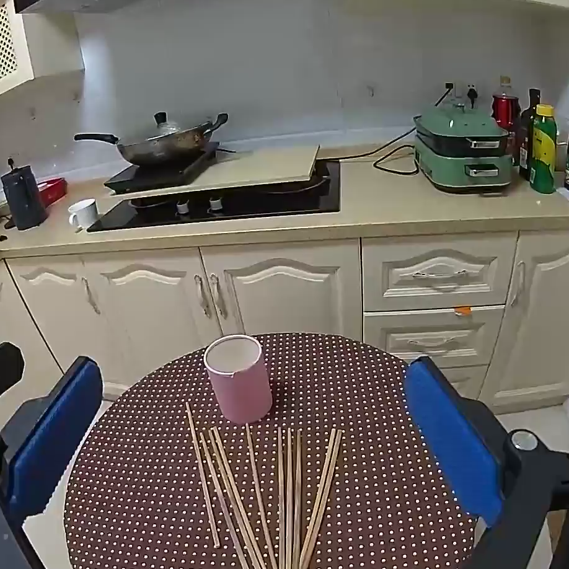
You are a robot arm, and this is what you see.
Length of the straight line joining the pink cup located at <241, 385> and the rounder wooden chopstick located at <186, 402>? No need to be exact. Answer: A string stretched from the pink cup located at <241, 385> to the rounder wooden chopstick located at <186, 402> would measure 0.14 m.
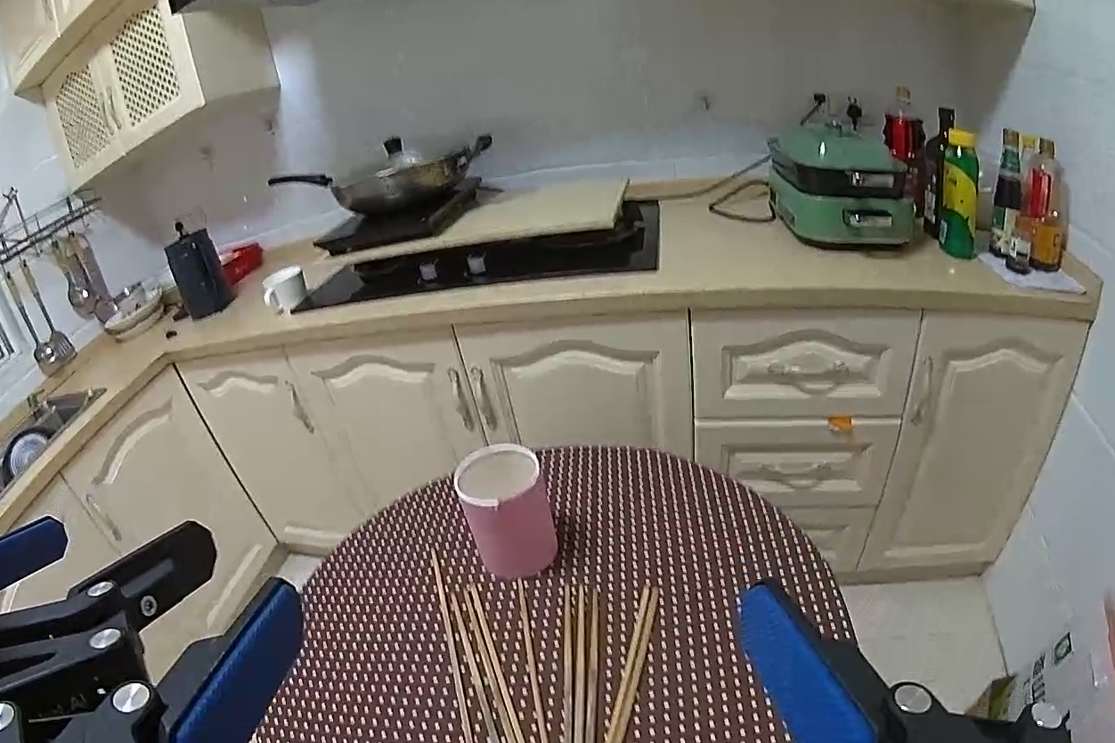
Length of the straight line joining the rounder wooden chopstick located at <459, 688> and the pink cup located at <519, 510>? No need to be exact. Answer: A string stretched from the rounder wooden chopstick located at <459, 688> to the pink cup located at <519, 510> would measure 0.17 m.
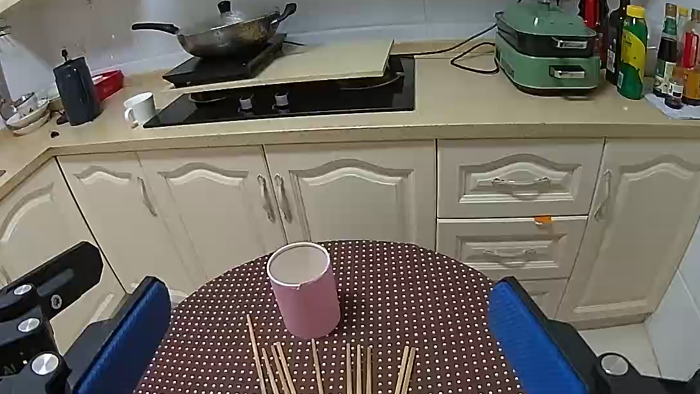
Length of the straight line joining the rounder wooden chopstick located at <249, 315> and the pink cup located at <299, 268>? No need to be exact. Answer: A string stretched from the rounder wooden chopstick located at <249, 315> to the pink cup located at <299, 268> would measure 0.12 m.
